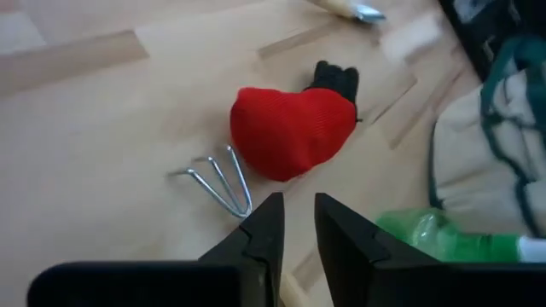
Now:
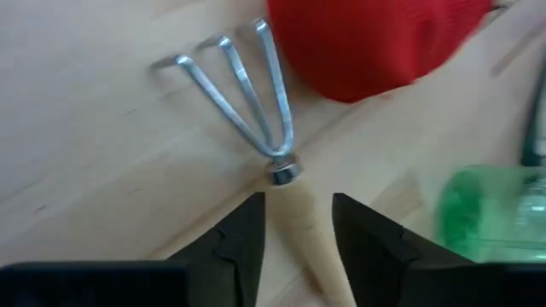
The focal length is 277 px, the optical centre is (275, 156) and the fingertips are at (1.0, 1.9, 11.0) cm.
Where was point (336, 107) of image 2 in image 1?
[278, 184]
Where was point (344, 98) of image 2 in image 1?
[280, 179]
